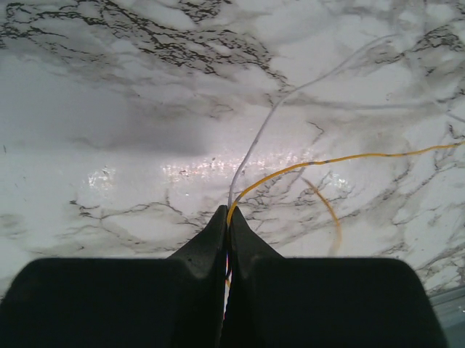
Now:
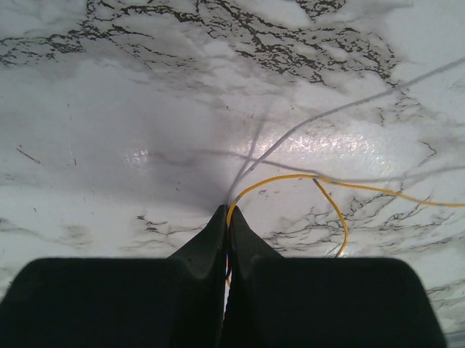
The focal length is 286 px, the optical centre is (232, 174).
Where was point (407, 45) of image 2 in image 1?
[276, 43]
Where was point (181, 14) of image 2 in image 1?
[88, 18]
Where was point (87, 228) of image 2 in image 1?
[21, 216]
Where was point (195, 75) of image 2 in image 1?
[107, 69]
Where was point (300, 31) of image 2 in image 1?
[188, 32]
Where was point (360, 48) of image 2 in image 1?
[239, 46]
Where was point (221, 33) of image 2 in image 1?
[125, 34]
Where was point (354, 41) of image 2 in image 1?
[233, 40]
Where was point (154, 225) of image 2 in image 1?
[87, 209]
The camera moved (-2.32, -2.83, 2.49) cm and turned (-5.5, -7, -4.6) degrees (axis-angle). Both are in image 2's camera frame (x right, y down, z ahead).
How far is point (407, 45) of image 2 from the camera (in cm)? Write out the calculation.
Match in image 1: (276, 43)
Lens distortion: small
Corrected for the turn = (276, 43) rotated by (5.5, 7, 4.6) degrees = (328, 9)
Shift in x = 328 - 407 = -79 px
Pixels from centre = 328 - 232 = 96 px
Depth = (focal length * move right - pixels from centre * move ahead) / shift = (286 * (-2.32) - 96 * 2.49) / (-79) = (-663.52 - 239.04) / (-79) = -902.56 / (-79) = 11.4 cm
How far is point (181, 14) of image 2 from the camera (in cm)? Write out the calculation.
Match in image 1: (88, 18)
Lens distortion: small
Corrected for the turn = (88, 18) rotated by (5.5, 7, 4.6) degrees = (136, -21)
Shift in x = 136 - 181 = -45 px
Pixels from centre = 136 - 232 = -96 px
Depth = (focal length * move right - pixels from centre * move ahead) / shift = (286 * (-2.32) - (-96) * 2.49) / (-45) = (-663.52 - (-239.04)) / (-45) = -424.48 / (-45) = 9.4 cm
